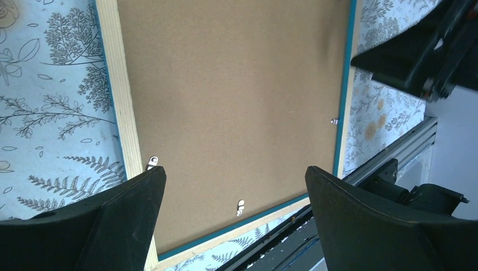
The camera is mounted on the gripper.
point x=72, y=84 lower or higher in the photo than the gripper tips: Higher
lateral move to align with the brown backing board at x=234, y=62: Left 4 mm
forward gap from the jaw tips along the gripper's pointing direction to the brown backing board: 161 mm
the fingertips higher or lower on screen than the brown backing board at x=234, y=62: Lower
